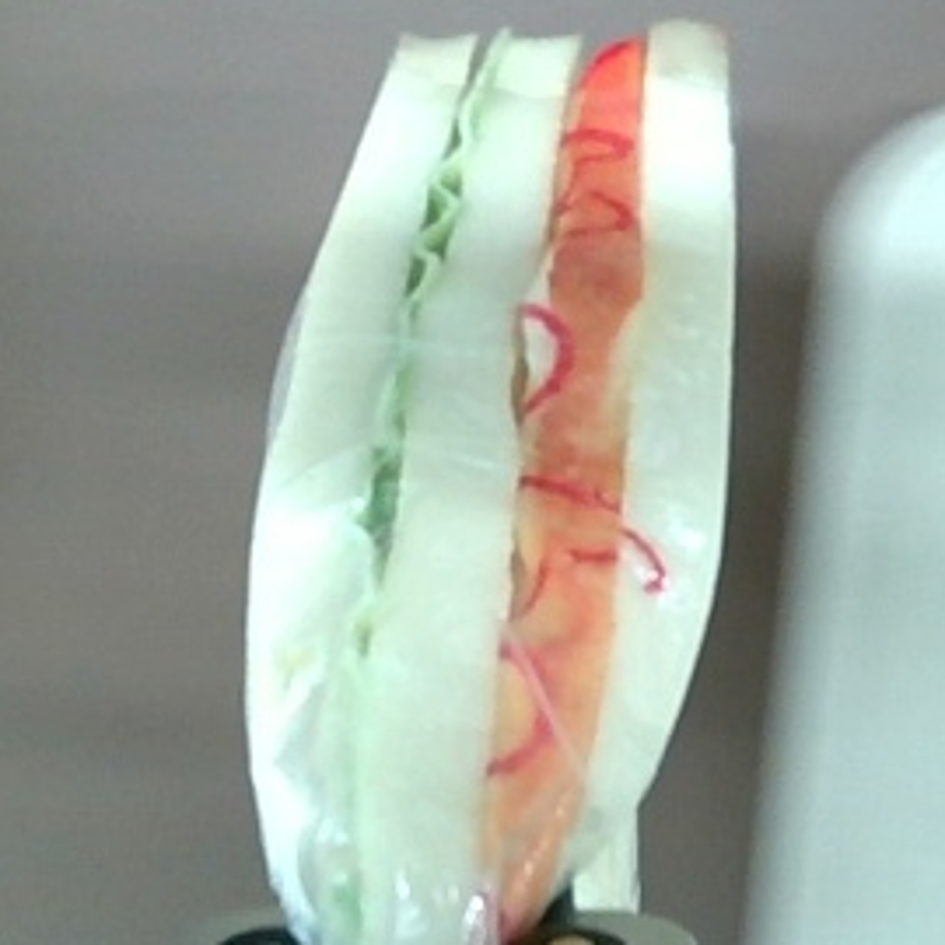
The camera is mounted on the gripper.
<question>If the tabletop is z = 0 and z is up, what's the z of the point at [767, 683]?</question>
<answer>Its height is 0.0 in.</answer>
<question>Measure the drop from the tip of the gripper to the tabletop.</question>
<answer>The drop is 5.6 in.</answer>
